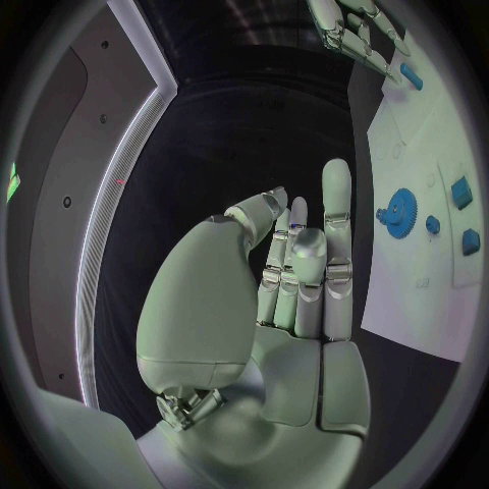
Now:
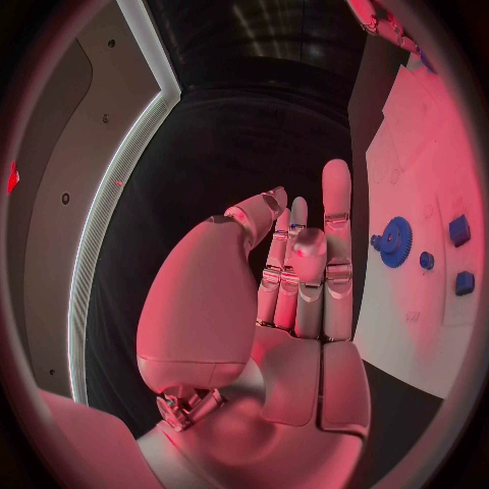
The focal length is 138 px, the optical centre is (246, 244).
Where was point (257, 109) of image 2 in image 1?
[255, 97]
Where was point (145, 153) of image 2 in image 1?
[144, 150]
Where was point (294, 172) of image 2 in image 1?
[296, 157]
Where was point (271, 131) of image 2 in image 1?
[271, 118]
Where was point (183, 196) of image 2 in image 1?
[185, 187]
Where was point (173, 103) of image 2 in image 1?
[170, 97]
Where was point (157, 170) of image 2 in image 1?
[157, 165]
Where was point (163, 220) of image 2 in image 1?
[166, 213]
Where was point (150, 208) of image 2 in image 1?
[152, 203]
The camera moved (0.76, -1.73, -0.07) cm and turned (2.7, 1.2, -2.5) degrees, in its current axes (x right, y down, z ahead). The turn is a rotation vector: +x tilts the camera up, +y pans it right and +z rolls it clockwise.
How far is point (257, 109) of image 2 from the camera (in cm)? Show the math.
Match in image 1: (255, 97)
Lens distortion: small
With the camera's turn undone = (255, 97) rotated by (-2.7, -1.2, 2.5) degrees = (258, 111)
Disparity in y = 111 − 109 = 2 px, too small to triangulate
Estimated depth ≈ 76.6 cm
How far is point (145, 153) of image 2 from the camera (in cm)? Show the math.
Match in image 1: (144, 150)
Lens distortion: too large to triangulate
Estimated depth ≈ 96.3 cm
